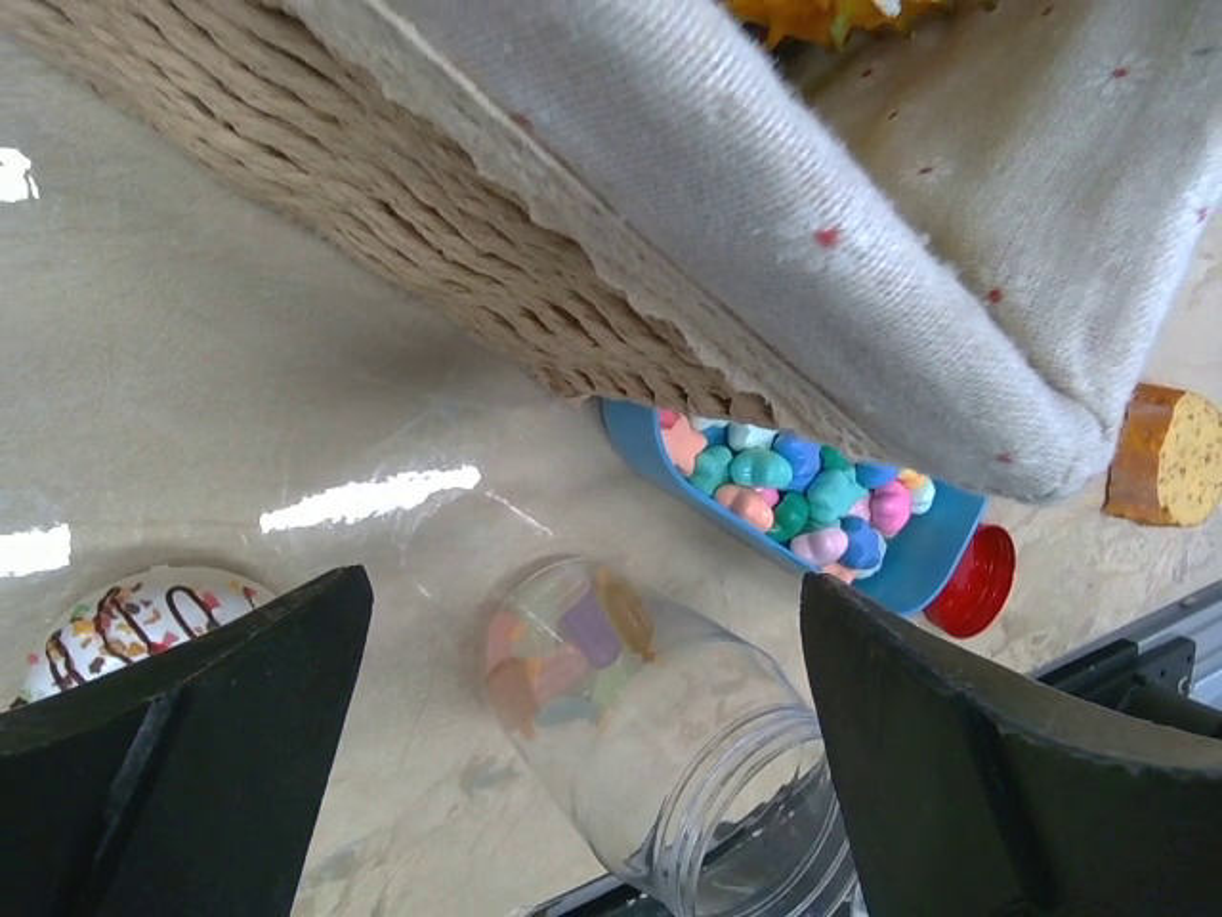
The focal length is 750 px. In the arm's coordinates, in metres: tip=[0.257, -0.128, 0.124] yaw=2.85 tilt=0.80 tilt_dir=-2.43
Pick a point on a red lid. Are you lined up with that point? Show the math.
Red lid: pixel (974, 597)
Spot straight below the gripper: (425, 479)
Offset right in the picture ≈ 0.303 m
Offset up in the picture ≈ -0.098 m
Picture right, in the arm's axes = (cos(yaw), sin(yaw)) = (cos(2.85), sin(2.85)) = (-0.958, 0.287)
Picture up, in the arm's axes = (-sin(yaw), cos(yaw)) = (-0.287, -0.958)
Move = offset right * picture right + offset up * picture up = 0.303 * (-0.958, 0.287) + (-0.098) * (-0.287, -0.958) = (-0.262, 0.181) m
Target = tip + move = (0.257, -0.128) + (-0.262, 0.181) = (-0.005, 0.053) m
Length of the move = sqrt((-0.262)^2 + 0.181^2) = 0.318 m
Lined up (within 0.02 m)? 0.318 >= 0.02, so no
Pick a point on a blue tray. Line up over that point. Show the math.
Blue tray: pixel (923, 554)
Spot straight below the gripper: (425, 479)
Offset right in the picture ≈ 0.221 m
Offset up in the picture ≈ -0.054 m
Picture right, in the arm's axes = (cos(yaw), sin(yaw)) = (cos(2.85), sin(2.85)) = (-0.958, 0.287)
Picture up, in the arm's axes = (-sin(yaw), cos(yaw)) = (-0.287, -0.958)
Move = offset right * picture right + offset up * picture up = 0.221 * (-0.958, 0.287) + (-0.054) * (-0.287, -0.958) = (-0.196, 0.115) m
Target = tip + move = (0.257, -0.128) + (-0.196, 0.115) = (0.061, -0.013) m
Length of the move = sqrt((-0.196)^2 + 0.115^2) = 0.227 m
Lined up before the move (within 0.02 m)? 0.227 >= 0.02, so no
